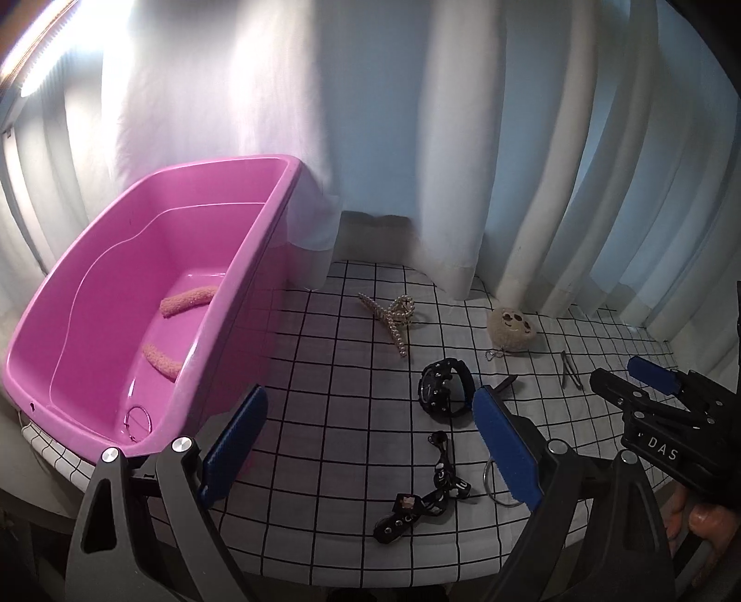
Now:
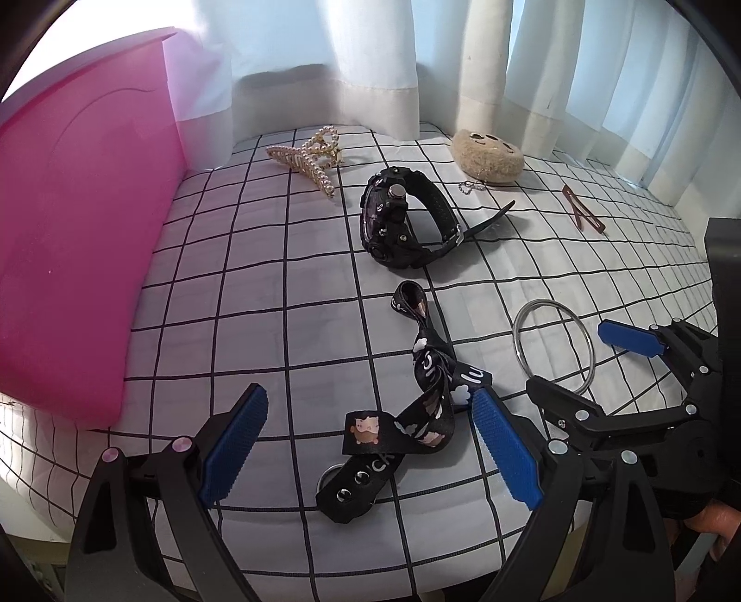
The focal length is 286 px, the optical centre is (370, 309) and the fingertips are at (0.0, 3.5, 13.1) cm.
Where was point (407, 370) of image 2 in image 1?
[430, 476]
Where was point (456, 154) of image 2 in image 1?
[490, 329]
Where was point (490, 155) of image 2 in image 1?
[511, 337]
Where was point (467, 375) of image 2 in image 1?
[459, 484]
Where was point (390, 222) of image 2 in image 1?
[438, 400]
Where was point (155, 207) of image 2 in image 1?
[268, 316]
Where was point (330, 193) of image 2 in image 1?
[402, 353]
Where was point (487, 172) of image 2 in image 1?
[506, 347]
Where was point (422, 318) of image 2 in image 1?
[443, 450]
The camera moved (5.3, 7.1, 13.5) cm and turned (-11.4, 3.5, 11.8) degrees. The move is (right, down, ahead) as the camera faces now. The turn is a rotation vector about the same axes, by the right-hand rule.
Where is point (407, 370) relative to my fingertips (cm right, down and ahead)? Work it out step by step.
Same point in image 1: (430, 476)
Lens distortion: too large to triangulate
Depth by eye ≈ 15.1 cm
Right of the camera = (x - centre x) × depth / focal length = (407 - 370) × 15.1 / 286 = 2.0 cm
Down from the camera = (y - centre y) × depth / focal length = (370 - 309) × 15.1 / 286 = 3.2 cm
From the fingertips = (right, down, depth) - fingertips = (2.0, 3.2, 15.1) - (0.0, 3.5, 13.1) = (2.0, -0.3, 2.0) cm
Between the fingers? no
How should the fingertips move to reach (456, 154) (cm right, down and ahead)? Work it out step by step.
Same point in image 1: (490, 329)
Lens distortion: too large to triangulate
Depth by eye ≈ 23.6 cm
Right of the camera ≈ 8.3 cm
Down from the camera ≈ -14.8 cm
From the fingertips = (right, down, depth) - fingertips = (8.3, -14.8, 23.6) - (0.0, 3.5, 13.1) = (8.3, -18.3, 10.5) cm
Between the fingers? no
